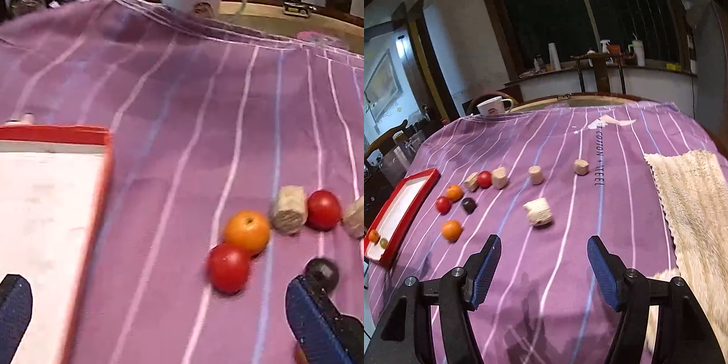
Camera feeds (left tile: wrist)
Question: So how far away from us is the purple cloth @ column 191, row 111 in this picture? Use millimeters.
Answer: 416mm.

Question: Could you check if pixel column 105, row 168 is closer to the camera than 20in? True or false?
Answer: True.

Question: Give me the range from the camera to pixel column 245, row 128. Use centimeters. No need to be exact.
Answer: 40cm.

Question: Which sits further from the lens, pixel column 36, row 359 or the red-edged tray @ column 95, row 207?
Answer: The red-edged tray @ column 95, row 207.

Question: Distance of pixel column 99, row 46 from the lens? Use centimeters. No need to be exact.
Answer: 51cm.

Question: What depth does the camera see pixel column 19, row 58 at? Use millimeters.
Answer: 445mm.

